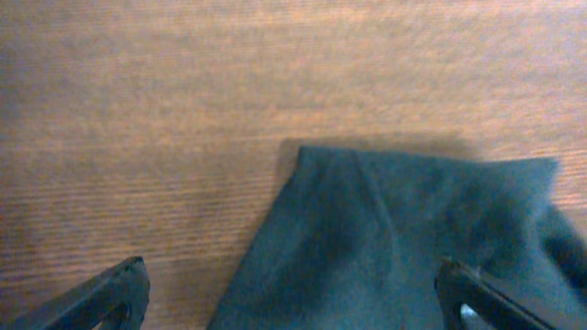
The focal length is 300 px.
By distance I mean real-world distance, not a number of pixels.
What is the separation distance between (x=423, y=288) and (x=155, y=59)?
16.9 cm

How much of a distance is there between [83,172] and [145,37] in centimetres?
7.6

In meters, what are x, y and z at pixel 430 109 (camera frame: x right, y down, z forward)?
(0.073, -0.030, 0.159)

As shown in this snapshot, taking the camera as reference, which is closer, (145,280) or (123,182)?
(145,280)

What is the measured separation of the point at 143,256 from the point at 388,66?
0.502 ft

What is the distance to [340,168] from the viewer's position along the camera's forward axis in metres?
0.142

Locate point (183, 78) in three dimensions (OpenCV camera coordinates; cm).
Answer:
(-5.6, -4.4, 15.0)

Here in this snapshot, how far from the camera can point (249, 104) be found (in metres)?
0.149

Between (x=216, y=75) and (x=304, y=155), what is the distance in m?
0.062

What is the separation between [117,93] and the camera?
0.144 m

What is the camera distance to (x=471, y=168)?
0.480 feet

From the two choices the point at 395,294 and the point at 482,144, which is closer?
the point at 395,294

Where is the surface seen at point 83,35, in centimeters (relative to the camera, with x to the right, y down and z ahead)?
(-10.9, -6.7, 15.2)

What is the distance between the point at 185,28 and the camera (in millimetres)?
159

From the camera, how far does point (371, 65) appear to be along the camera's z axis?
16.3 centimetres

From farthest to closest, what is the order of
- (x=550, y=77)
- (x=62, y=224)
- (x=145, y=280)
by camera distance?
(x=550, y=77)
(x=62, y=224)
(x=145, y=280)

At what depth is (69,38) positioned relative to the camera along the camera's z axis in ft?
0.492

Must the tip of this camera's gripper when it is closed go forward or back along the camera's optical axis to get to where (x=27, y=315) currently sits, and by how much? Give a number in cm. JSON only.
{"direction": "back", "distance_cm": 3.5}

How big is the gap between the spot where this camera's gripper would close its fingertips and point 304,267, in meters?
0.034

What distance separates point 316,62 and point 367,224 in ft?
0.290

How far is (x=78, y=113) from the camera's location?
139 millimetres

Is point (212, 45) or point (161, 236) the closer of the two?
point (161, 236)

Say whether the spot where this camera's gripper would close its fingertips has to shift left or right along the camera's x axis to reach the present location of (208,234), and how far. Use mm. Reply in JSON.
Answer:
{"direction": "left", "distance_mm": 36}

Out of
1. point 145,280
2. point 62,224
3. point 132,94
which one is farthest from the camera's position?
point 132,94

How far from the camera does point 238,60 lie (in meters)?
0.156

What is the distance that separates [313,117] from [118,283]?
0.106m

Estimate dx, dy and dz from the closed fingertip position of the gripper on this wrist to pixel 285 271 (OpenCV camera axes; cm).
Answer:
(-0.3, 1.1, 3.1)
